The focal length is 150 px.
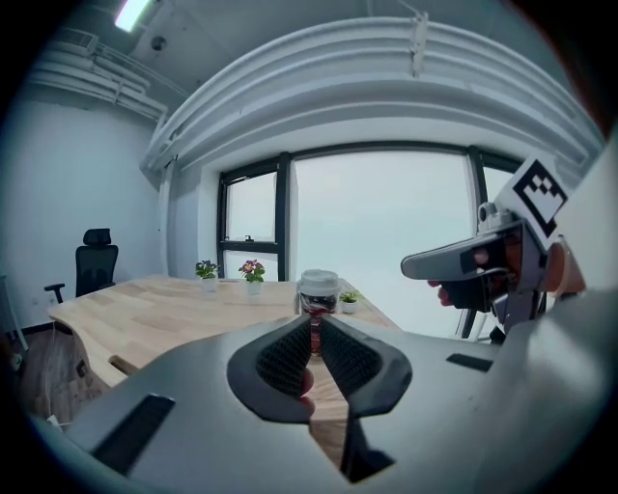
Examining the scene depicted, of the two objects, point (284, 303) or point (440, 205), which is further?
point (440, 205)

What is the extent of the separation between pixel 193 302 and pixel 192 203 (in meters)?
1.473

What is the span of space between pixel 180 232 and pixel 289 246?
1535mm

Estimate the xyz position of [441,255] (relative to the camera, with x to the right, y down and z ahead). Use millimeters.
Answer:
(127, 10, 114)

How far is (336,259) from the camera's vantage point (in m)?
1.219

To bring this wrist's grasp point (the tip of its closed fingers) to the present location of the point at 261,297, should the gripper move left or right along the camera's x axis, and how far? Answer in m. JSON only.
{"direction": "left", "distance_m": 0.224}

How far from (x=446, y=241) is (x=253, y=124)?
188.6 centimetres

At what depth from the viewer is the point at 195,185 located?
1365 millimetres

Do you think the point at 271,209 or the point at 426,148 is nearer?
the point at 426,148

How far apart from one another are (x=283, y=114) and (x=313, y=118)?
10.86 inches

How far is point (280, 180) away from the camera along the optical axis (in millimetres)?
1253

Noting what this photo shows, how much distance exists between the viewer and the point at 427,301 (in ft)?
3.124

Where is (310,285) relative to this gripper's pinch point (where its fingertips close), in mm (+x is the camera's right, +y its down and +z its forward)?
(-9, 18, 145)

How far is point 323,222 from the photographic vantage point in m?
1.237

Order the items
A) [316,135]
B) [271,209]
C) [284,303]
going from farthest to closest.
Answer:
1. [271,209]
2. [316,135]
3. [284,303]

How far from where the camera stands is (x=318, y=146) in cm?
112.9

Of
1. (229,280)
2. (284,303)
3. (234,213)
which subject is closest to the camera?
(284,303)

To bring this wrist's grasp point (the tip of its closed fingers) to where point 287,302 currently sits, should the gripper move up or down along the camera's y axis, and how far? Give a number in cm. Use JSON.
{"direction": "down", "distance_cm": 17.7}

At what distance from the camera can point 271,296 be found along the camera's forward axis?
0.608 m

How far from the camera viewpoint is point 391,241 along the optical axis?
1.055 metres

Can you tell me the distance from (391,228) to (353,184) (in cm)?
46.4

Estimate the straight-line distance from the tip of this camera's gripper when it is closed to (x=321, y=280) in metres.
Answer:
0.145

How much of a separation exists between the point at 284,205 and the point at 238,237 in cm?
73.4

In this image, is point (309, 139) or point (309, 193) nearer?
point (309, 139)

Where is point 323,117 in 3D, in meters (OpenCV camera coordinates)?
(0.083, -0.911, 0.837)

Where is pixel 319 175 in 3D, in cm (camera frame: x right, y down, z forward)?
(7.0, -62.4, 122.0)

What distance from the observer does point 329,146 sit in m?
1.118
